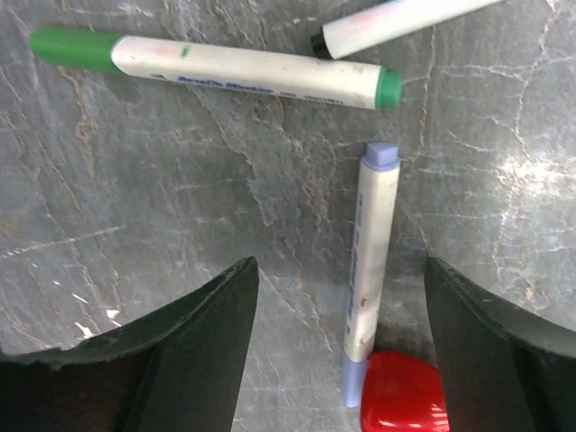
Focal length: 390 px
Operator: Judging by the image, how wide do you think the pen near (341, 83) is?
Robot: Around 0.5in.
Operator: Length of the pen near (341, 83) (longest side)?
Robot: Around 4.8in.
